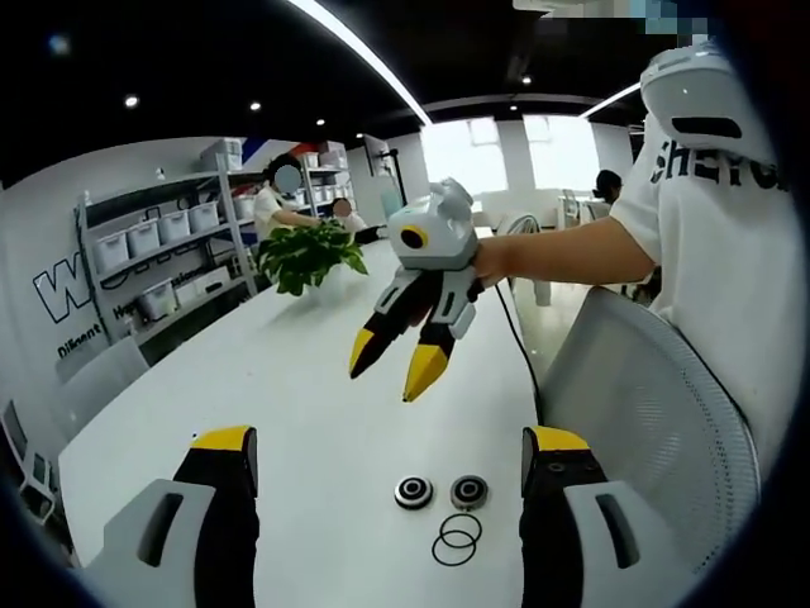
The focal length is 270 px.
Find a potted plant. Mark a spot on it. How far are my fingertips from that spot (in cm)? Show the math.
Where the fingertips would meet: pixel (407, 434), depth ≈ 11.6 cm
Potted plant: pixel (305, 256), depth ≈ 81.6 cm
Ahead = object depth − fingertip depth = 81.6 − 11.6 = 70.0 cm
Right of the fingertips ≈ -30.5 cm
Down from the fingertips ≈ -22.7 cm
Distance = √(ahead² + right² + down²) = √(70.0² + (-30.5)² + (-22.7)²) = 79.7 cm
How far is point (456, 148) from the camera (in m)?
4.885
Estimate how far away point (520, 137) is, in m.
4.436
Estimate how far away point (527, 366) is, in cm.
42.8
